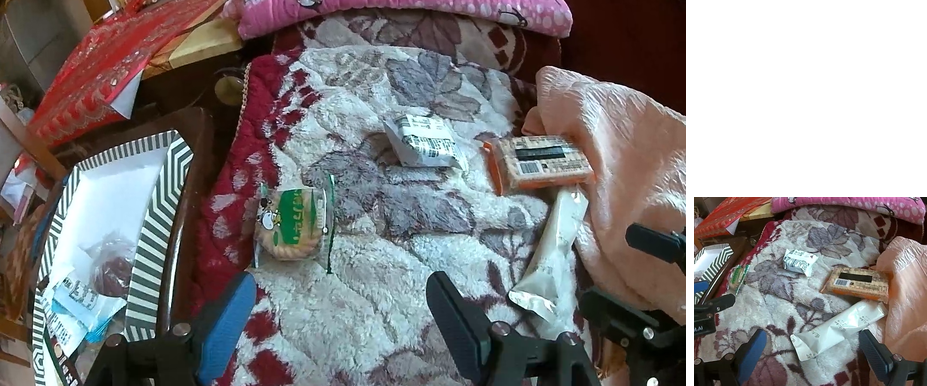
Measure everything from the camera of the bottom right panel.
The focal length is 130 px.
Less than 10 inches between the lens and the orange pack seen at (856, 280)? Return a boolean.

True

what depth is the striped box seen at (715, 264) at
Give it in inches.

11.1 inches.

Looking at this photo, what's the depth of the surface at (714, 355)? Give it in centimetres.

17.8 centimetres.

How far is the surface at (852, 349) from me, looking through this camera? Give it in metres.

0.179 metres.

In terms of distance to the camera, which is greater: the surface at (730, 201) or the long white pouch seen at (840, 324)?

The surface at (730, 201).

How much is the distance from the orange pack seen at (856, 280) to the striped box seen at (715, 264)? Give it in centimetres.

36.0 centimetres.

